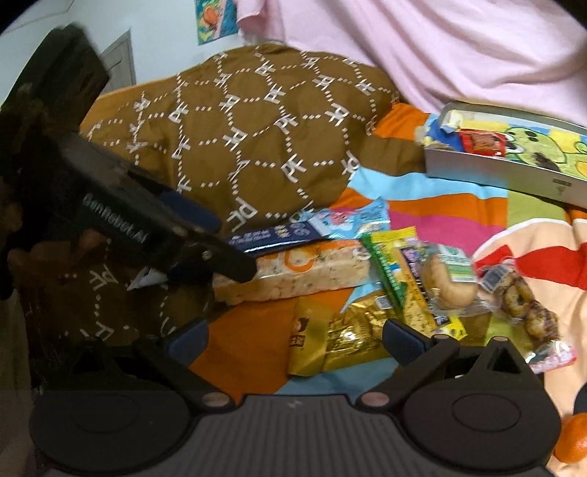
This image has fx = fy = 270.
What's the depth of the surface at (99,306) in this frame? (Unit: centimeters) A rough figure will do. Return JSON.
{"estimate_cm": 18}
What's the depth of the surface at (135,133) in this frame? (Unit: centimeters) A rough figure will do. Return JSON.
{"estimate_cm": 31}
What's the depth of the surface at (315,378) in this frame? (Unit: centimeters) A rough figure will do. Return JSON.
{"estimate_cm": 17}
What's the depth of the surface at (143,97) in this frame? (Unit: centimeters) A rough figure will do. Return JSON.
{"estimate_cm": 36}
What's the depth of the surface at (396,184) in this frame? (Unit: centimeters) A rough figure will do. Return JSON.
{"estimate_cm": 31}
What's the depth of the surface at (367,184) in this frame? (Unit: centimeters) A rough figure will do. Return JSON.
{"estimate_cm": 32}
